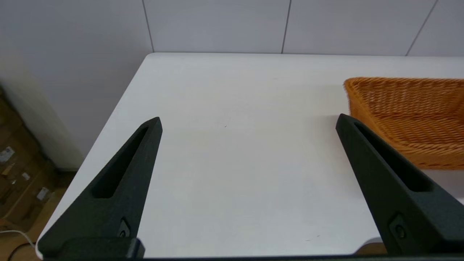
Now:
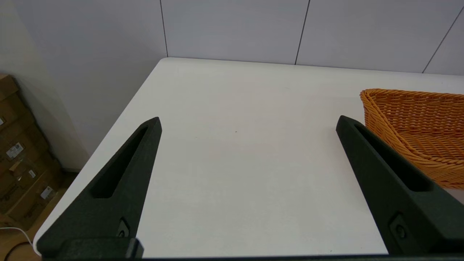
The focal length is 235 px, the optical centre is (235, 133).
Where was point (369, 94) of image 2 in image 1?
[352, 83]
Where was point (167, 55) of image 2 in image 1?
[153, 50]
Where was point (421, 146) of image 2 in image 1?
[402, 130]
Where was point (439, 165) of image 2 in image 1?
[415, 150]
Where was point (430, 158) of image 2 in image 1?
[407, 144]
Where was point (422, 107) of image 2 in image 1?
[403, 93]
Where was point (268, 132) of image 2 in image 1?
[257, 125]
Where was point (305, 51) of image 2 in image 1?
[290, 40]
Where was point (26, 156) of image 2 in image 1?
[18, 159]
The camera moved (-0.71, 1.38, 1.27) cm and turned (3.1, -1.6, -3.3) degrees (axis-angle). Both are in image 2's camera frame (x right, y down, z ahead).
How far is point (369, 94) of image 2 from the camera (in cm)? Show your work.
In image 1: (352, 83)
Lens distortion: small
With the camera's turn undone = (352, 83) rotated by (-3.1, 1.6, 3.3) degrees = (362, 103)
Parallax in y = 103 - 94 = 9 px, too small to triangulate
Depth ≈ 42.3 cm
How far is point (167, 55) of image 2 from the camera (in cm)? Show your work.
In image 1: (153, 50)
Lens distortion: small
With the camera's turn undone = (153, 50) rotated by (-3.1, 1.6, 3.3) degrees = (166, 60)
Parallax in y = 60 - 55 = 5 px, too small to triangulate
Depth ≈ 71.7 cm
